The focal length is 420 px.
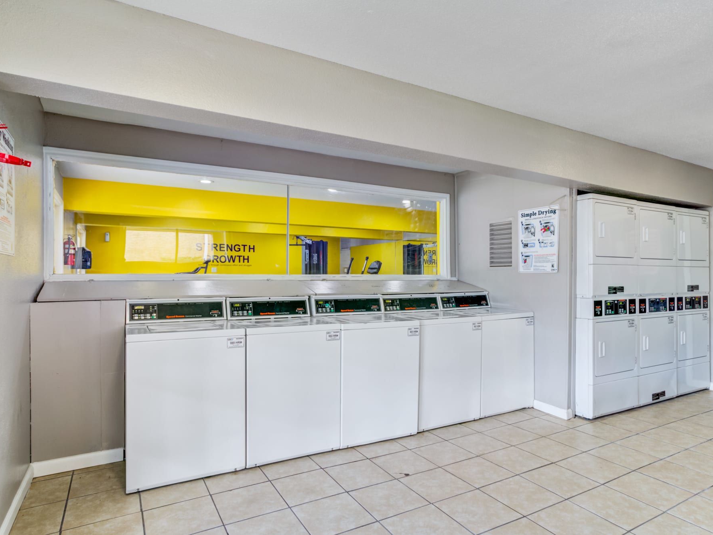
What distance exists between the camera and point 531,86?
107 inches

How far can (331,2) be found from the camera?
1883mm

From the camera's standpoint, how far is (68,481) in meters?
2.81

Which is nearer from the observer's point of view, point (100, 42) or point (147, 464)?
point (100, 42)

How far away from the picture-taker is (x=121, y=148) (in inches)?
133

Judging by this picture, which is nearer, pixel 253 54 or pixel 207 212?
pixel 253 54

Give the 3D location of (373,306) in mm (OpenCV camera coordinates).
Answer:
(167, 366, 3997)

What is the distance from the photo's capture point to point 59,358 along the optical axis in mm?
2963

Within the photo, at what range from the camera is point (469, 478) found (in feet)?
9.02

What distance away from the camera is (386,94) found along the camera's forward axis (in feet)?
8.68

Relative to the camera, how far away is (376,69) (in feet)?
8.30

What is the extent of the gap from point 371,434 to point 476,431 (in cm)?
95

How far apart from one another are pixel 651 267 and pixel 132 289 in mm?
4867

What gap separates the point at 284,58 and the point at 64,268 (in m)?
2.44

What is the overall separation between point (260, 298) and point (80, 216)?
1.68 m

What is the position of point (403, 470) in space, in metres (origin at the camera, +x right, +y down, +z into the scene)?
(0.32, 1.39, 2.87)

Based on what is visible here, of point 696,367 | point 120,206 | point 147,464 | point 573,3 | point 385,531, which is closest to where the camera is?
point 573,3

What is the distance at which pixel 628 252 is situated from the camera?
13.3ft

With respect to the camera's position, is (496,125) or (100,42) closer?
(100,42)

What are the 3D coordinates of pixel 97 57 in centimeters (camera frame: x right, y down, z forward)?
(-114, -93, 190)

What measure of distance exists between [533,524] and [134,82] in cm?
298

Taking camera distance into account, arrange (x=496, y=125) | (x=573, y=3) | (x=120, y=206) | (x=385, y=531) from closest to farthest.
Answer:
(x=573, y=3) < (x=385, y=531) < (x=496, y=125) < (x=120, y=206)

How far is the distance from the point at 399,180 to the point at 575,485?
10.6 feet
